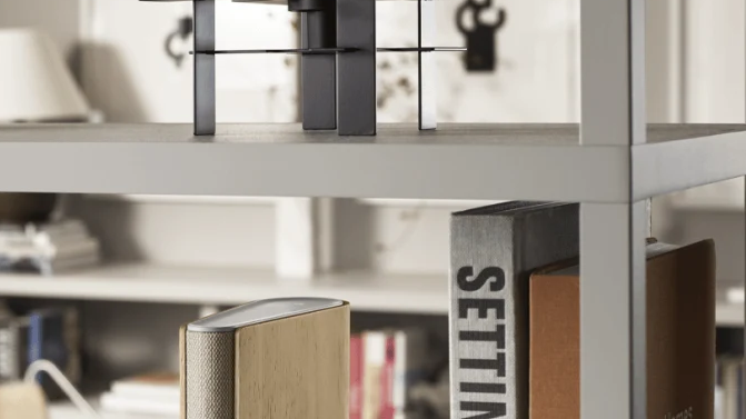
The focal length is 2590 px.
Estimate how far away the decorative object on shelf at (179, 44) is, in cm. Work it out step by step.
Edge pixels: (185, 15), (176, 66)
Actual size ≈ 14.1 cm
Apparent size = √((185 - 176)² + (66 - 15)²) = 52 px
Depth = focal length · actual size / apparent size = 2590 · 14.1 / 52 = 702.3 cm
